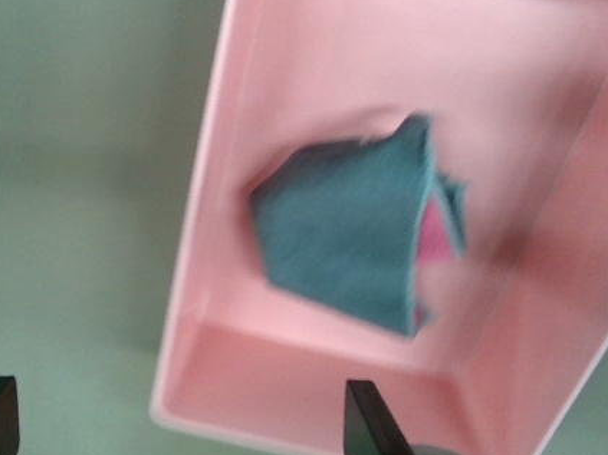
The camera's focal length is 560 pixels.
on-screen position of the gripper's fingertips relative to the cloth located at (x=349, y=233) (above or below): Below.
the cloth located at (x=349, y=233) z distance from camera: 360 mm.
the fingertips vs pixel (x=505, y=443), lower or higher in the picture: Higher.
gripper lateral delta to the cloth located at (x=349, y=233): 94 mm right.
